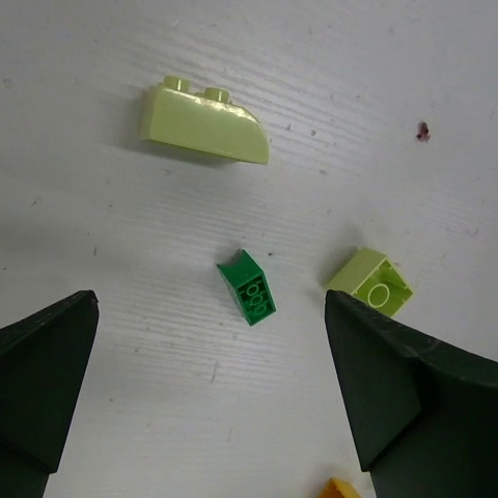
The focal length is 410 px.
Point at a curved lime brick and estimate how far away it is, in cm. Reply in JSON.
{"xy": [205, 125], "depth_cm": 14.8}
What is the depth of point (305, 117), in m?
0.193
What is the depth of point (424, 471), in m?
0.077
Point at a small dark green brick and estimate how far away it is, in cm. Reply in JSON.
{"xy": [249, 289], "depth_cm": 19.3}
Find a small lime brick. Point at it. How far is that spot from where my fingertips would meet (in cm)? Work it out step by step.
Where the fingertips would meet: pixel (207, 299), depth ≈ 14.9 cm
Small lime brick: pixel (369, 282), depth ≈ 20.6 cm
Ahead = object depth − fingertip depth = 20.6 − 14.9 = 5.7 cm
Right of the fingertips ≈ 8.0 cm
Down from the fingertips ≈ -0.2 cm
Distance = √(ahead² + right² + down²) = √(5.7² + 8.0² + (-0.2)²) = 9.8 cm
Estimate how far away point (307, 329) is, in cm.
22.6
